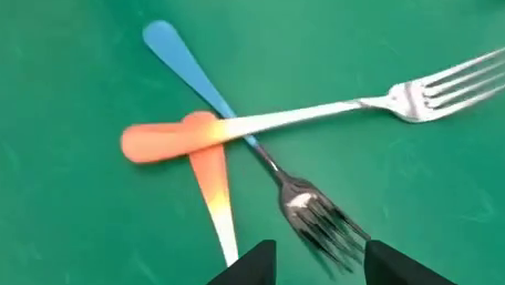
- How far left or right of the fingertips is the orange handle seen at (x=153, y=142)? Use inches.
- 3.1 in left
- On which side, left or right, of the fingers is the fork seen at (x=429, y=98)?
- right
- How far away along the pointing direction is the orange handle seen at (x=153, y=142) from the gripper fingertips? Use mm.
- 82 mm
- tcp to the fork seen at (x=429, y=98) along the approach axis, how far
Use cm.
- 11.1 cm
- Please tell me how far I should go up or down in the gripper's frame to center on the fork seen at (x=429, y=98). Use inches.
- 1.4 in up
